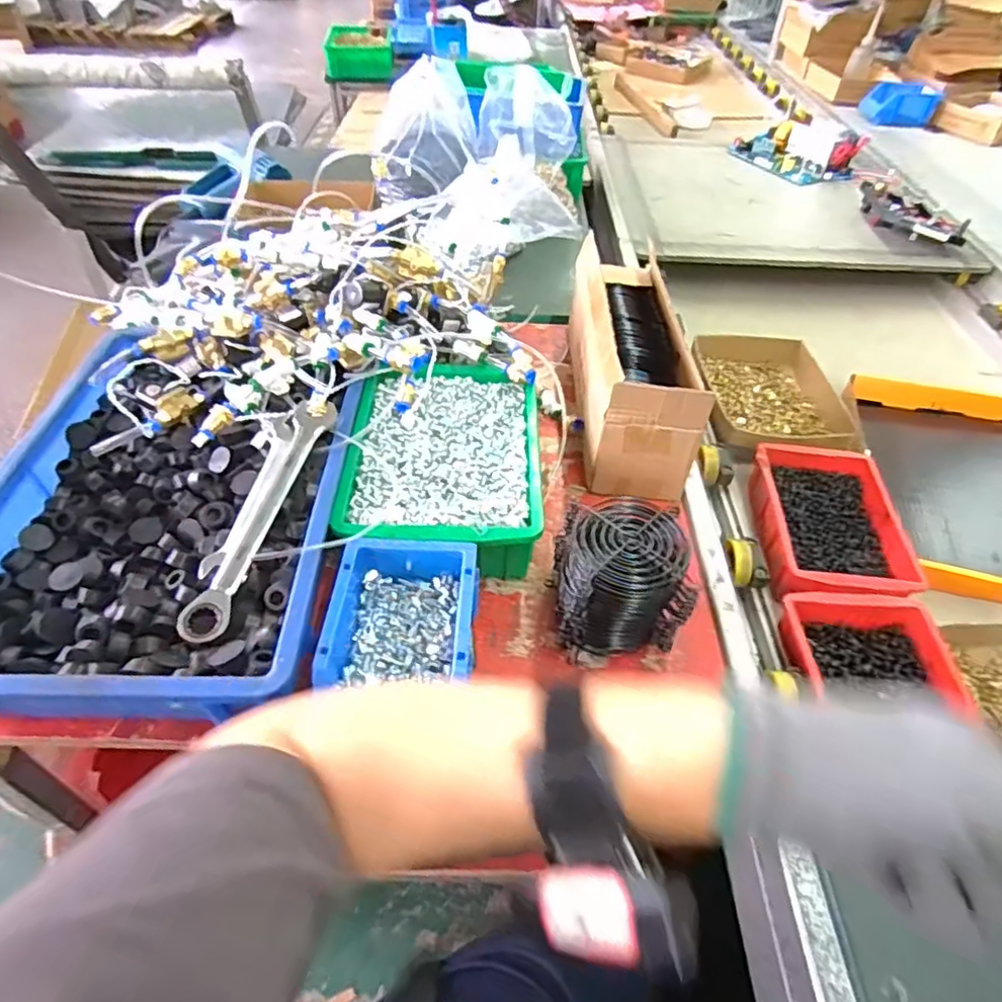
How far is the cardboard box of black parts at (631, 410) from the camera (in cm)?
70.7
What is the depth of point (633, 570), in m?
0.467
